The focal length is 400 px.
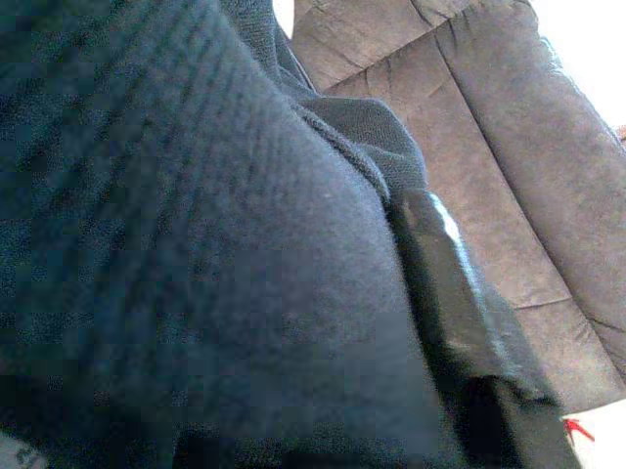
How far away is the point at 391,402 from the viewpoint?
0.203ft

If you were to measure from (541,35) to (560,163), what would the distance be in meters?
0.258

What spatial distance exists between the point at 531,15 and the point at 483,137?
26.3 cm

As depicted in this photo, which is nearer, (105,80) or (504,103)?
(105,80)

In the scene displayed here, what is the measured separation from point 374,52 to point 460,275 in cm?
83.6

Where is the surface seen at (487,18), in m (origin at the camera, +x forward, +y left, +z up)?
(0.784, -0.338, 0.420)

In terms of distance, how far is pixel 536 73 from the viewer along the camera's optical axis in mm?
769

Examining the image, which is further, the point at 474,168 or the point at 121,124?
the point at 474,168

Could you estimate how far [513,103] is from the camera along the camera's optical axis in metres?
0.776

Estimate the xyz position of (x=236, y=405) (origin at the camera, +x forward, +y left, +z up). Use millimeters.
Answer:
(54, 11, -24)

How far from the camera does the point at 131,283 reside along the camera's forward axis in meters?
0.048

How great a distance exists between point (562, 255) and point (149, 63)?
913mm

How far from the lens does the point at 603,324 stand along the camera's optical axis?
0.803 m

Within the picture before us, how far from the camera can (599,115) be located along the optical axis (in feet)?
2.552

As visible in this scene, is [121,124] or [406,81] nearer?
[121,124]

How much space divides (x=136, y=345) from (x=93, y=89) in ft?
0.104

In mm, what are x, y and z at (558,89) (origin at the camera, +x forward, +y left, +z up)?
(768, -469, 273)

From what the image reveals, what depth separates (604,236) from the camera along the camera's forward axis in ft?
2.525

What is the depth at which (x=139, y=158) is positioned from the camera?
49 millimetres

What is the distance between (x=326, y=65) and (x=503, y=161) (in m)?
0.405

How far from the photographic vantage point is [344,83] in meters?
0.819
